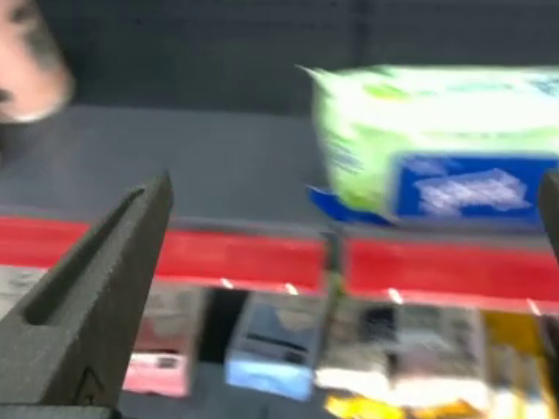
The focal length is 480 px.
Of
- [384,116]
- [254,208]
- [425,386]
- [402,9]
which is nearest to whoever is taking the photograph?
[384,116]

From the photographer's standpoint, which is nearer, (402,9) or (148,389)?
(402,9)

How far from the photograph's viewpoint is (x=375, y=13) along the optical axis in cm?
49.2

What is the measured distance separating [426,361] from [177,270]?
1.530 ft

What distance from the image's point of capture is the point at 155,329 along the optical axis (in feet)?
2.410

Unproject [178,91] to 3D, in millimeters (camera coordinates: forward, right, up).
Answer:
(468, -97, 115)

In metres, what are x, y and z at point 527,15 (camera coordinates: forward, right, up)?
(0.463, 0.255, 0.200)

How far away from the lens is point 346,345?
27.61 inches

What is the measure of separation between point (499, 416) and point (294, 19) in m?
0.594

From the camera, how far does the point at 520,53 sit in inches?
19.13

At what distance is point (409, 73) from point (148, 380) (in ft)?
1.933

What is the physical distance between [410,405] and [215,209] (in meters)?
0.490

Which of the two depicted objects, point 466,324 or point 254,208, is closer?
point 254,208

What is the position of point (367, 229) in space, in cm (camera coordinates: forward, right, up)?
(32.4, 6.1, -1.4)

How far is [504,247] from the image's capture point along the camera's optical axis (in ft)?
1.013

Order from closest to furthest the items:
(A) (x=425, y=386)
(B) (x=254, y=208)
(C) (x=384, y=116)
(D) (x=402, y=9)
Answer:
(C) (x=384, y=116) → (B) (x=254, y=208) → (D) (x=402, y=9) → (A) (x=425, y=386)

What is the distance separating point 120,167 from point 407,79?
0.242 metres

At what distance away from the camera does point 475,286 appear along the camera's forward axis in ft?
1.054

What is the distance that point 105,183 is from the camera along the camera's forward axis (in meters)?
0.384

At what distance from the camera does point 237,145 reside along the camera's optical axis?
0.405 meters

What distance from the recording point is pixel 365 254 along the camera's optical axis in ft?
1.057

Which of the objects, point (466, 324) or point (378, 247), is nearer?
point (378, 247)

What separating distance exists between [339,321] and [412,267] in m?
0.421
